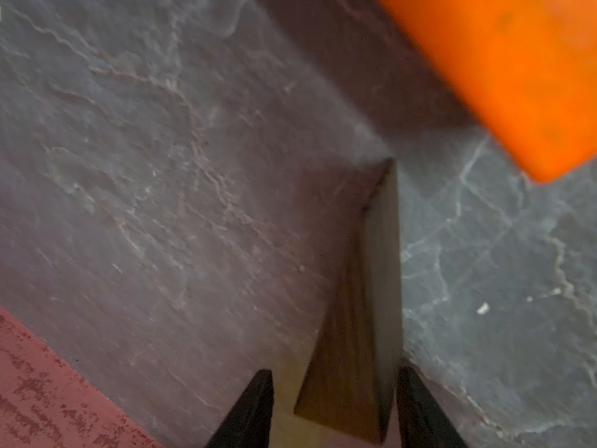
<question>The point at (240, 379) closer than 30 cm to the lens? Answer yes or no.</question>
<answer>yes</answer>
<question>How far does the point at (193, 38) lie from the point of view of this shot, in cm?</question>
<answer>Estimated at 7.4 cm.</answer>
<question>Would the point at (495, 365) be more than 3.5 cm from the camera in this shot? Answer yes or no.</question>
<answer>yes</answer>
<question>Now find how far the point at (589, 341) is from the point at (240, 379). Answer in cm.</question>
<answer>It's about 14.6 cm.</answer>
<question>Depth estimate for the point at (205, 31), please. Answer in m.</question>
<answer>About 0.072 m.</answer>
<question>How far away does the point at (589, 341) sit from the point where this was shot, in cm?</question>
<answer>Looks like 6.1 cm.</answer>
